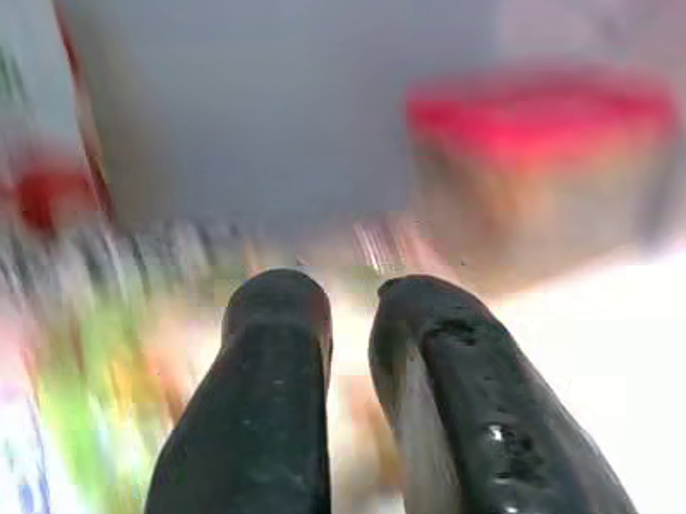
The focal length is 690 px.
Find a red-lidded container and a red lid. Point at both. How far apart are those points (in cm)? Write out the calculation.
Red-lidded container: at (546, 165), depth ≈ 27.2 cm
Red lid: at (523, 117), depth ≈ 28.2 cm
Offset in the image plane ≈ 2.1 cm
Depth offset = 28.2 − 27.2 = 1.0 cm
Distance = √(offset in the image plane² + depth offset²) = √(2.1² + 1.0²) = 2.3 cm
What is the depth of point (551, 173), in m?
0.27
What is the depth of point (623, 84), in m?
0.28
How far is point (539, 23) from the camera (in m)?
0.32
